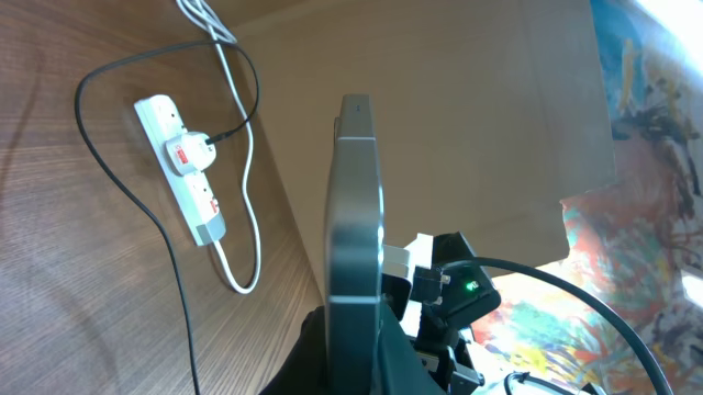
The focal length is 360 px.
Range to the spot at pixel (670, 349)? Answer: Around 2.45 m.
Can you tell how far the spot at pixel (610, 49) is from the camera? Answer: Around 2.10 m.
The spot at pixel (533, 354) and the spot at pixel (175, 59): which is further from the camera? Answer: The spot at pixel (533, 354).
